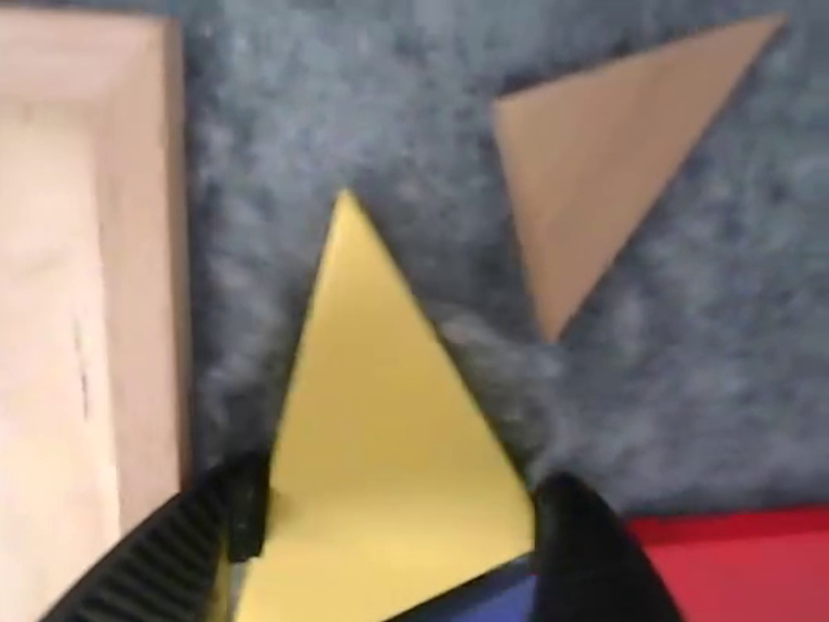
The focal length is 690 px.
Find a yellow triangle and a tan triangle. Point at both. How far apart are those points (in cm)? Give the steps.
Yellow triangle: pixel (377, 443), depth ≈ 10.8 cm
Tan triangle: pixel (609, 144), depth ≈ 8.8 cm
Offset in the image plane ≈ 4.9 cm
Depth offset = 10.8 - 8.8 = 2.0 cm
Total distance = √(offset in the image plane² + depth offset²) = √(4.9² + 2.0²) = 5.3 cm
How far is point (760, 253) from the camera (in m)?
0.101
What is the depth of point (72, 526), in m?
0.122
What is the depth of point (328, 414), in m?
0.106
